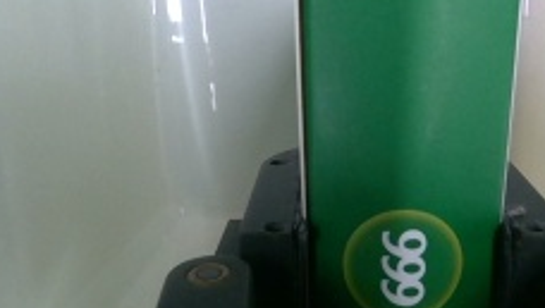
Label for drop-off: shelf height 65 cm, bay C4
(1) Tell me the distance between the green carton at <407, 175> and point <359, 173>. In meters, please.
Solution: 0.007 m
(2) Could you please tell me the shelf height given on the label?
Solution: 65 cm
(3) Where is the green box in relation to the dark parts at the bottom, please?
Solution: The green box is between the dark parts, with one on each side of it.
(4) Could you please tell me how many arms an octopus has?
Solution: Eight arms
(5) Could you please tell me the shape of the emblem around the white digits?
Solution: It is round.
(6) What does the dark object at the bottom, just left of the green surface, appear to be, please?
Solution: It appears to be part of the gripper.
